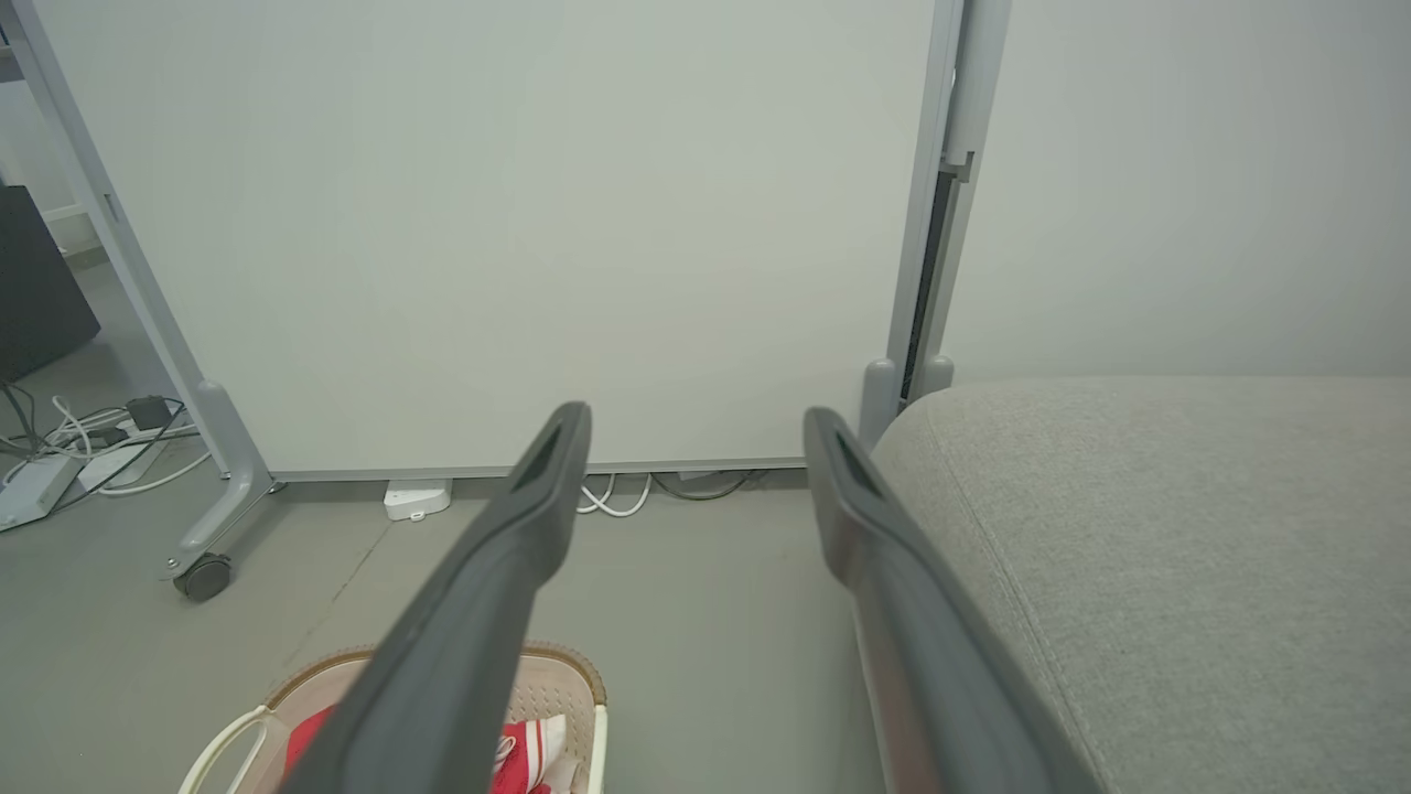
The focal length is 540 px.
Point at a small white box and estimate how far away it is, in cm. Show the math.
Pixel: (419, 497)
Opposite edges: (384, 501), (450, 499)
Span in the image = sqrt((450 - 384)^2 + (501 - 499)^2) = 66 px
Physical span: about 9.9 cm
Distance = focal length * physical span / span in the image = 540 * 9.9 / 66 = 81.0 cm
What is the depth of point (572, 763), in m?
0.465
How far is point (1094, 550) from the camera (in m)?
0.283
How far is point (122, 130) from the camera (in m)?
0.574
